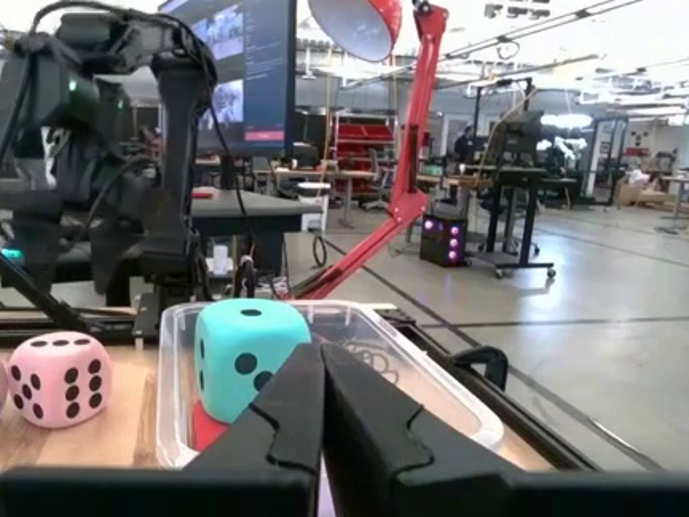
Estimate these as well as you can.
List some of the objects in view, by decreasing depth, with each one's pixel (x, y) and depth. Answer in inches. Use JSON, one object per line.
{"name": "black rolling cart", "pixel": [517, 138], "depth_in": 182.8}
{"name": "pink dice", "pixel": [58, 380], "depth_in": 20.2}
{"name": "teal dice", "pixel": [240, 343], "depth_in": 14.9}

